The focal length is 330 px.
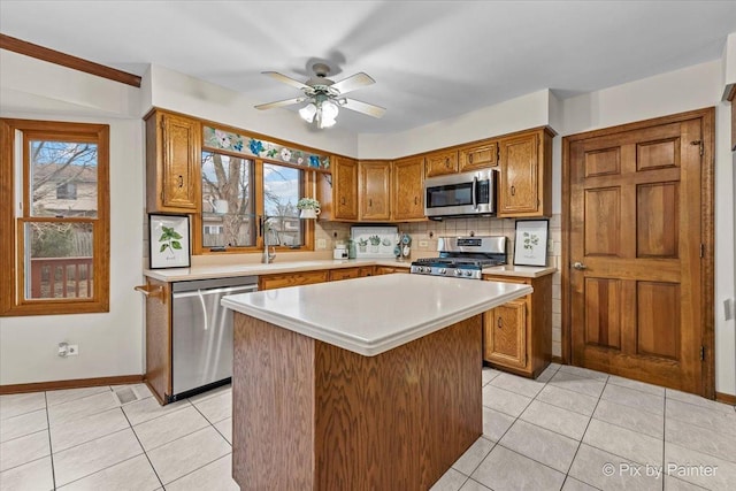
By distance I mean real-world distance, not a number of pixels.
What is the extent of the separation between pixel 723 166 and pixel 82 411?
493cm

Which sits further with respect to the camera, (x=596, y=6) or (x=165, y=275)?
(x=165, y=275)

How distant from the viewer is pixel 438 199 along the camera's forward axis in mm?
3736

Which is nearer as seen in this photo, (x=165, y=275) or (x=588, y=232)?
(x=165, y=275)

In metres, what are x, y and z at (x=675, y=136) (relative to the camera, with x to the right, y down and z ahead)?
(2.45, -0.87, 2.64)

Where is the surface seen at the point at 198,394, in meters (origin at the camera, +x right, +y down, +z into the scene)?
(-1.30, 1.14, 2.54)

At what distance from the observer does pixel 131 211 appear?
2.79 meters

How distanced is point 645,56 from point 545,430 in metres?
2.74

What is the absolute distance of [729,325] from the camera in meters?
2.43

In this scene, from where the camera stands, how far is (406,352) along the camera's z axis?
1477 millimetres

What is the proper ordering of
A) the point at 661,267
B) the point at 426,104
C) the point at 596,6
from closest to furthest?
the point at 596,6, the point at 661,267, the point at 426,104

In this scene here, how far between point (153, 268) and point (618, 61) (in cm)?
400

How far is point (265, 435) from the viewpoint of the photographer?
4.50ft

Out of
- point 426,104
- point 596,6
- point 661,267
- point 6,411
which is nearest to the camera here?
point 596,6

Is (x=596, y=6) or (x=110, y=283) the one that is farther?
(x=110, y=283)

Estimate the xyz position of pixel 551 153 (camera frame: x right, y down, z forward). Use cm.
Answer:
(177, -89, 320)

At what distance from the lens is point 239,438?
1531mm

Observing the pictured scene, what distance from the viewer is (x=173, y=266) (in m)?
2.83

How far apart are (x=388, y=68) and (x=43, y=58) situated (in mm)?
2511

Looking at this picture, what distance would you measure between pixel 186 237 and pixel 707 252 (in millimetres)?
4177

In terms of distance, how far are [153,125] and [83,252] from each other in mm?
1217

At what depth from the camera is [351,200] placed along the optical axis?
4.22 metres

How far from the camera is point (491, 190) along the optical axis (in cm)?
328
